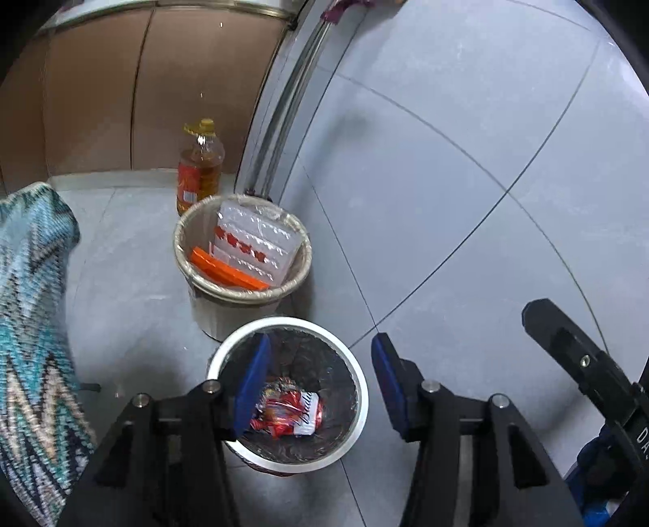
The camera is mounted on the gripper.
Is it the white-rimmed bin at [357, 373] or the point at [184, 177] that's farther from the camera? the point at [184, 177]
I wonder if the point at [394, 330] is further away from the camera than the point at [439, 250]. yep
Is the point at [197, 81] at less than 10 inches from the camera? nope
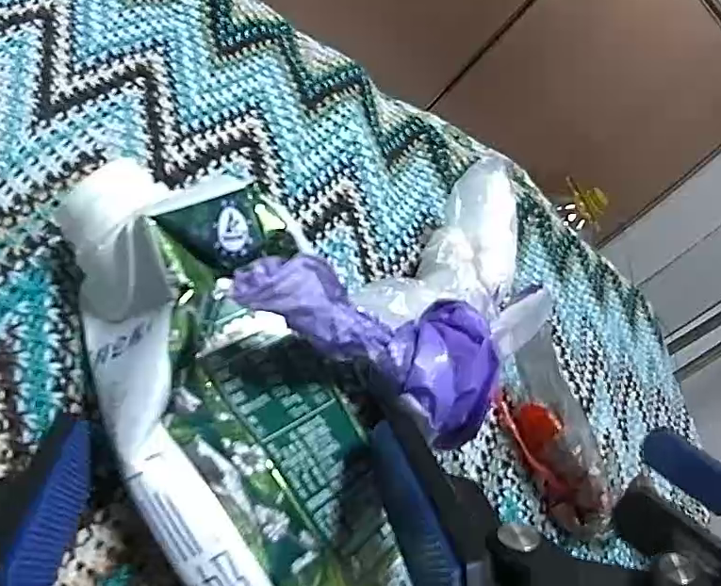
Is it the white plastic bag at [481, 231] or the point at [474, 121] that's farther from the camera? the point at [474, 121]
I wonder if the green wrapper at [273, 466] is further away from the camera than the point at [541, 336]. nope
Is the purple glove at [396, 339] at less than 10 inches from the camera? yep
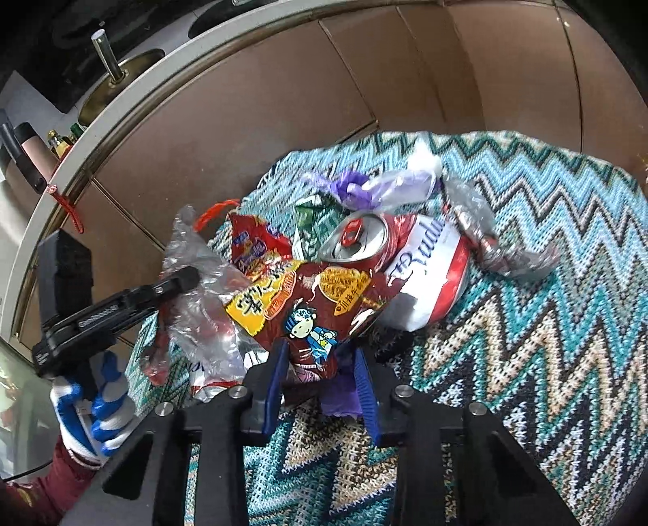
Is it the green wrapper at [320, 227] or the dark red noodle snack wrapper at [308, 308] that's farther from the camera? the green wrapper
I wonder if the purple bag at [365, 186] is further away from the camera than the zigzag cloth at [527, 324]. yep
Is the crumpled silver wrapper at [498, 247] at less than 7.1 inches from the camera? yep
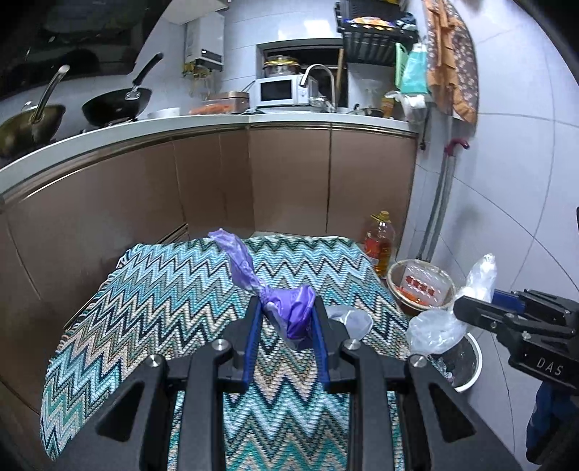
Is it the crumpled purple plastic bag at [290, 308] or the zigzag-patterned cloth at [163, 308] that's farther from the camera? the zigzag-patterned cloth
I wonder if the point at [221, 126] is further away from the camera than the point at [252, 206]. nope
Is the point at [180, 164] at less than 60 inches from the camera? yep
